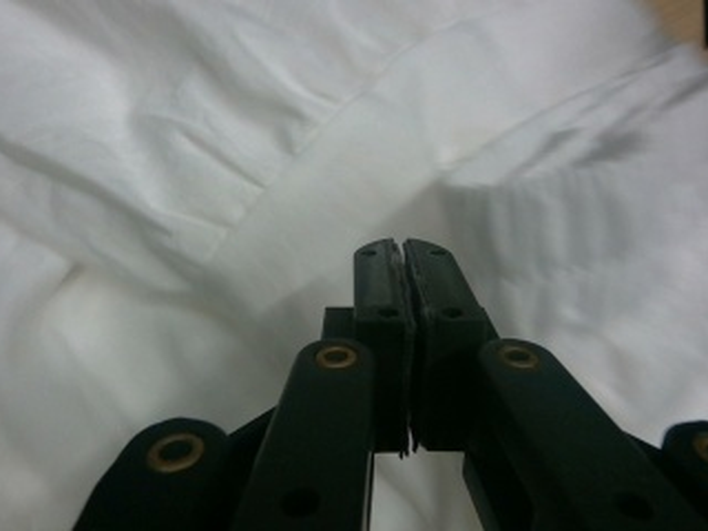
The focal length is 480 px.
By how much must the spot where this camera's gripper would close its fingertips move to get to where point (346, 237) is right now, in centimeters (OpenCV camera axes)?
(-1.3, -1.9, 7.9)

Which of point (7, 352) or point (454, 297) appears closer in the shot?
point (454, 297)

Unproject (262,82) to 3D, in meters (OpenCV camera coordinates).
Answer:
(-0.044, -0.087, 0.228)

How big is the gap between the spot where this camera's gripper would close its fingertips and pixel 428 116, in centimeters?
15.5

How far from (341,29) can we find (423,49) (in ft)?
0.148

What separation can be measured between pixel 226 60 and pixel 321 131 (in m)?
0.060

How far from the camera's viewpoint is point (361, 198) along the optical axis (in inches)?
7.96

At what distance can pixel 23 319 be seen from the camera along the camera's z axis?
167 millimetres

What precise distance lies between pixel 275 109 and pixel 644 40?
257 mm

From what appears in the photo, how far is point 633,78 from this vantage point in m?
0.296

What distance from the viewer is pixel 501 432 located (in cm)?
6.4

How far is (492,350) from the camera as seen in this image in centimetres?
7.4

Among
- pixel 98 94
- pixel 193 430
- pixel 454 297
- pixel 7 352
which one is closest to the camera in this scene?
pixel 193 430

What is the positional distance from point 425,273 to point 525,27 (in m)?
0.264

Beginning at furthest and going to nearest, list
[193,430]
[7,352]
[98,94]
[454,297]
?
[98,94] > [7,352] > [454,297] > [193,430]

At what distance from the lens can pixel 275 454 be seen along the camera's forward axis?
54 mm

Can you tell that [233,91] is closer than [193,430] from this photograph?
No

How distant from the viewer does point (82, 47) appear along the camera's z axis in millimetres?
225

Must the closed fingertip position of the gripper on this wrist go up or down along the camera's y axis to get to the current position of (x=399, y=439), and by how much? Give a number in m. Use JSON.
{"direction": "down", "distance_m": 0.021}

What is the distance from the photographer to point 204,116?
0.713 feet

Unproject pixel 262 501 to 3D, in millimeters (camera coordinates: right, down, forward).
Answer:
(-9, 24, 49)

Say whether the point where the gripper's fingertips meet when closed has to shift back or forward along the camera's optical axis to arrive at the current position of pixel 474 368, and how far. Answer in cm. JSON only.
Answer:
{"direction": "back", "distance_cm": 3.8}

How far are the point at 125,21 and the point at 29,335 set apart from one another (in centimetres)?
15.5

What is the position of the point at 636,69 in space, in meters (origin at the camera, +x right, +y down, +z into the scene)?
(0.178, -0.124, 0.301)

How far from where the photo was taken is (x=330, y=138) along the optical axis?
21.9cm
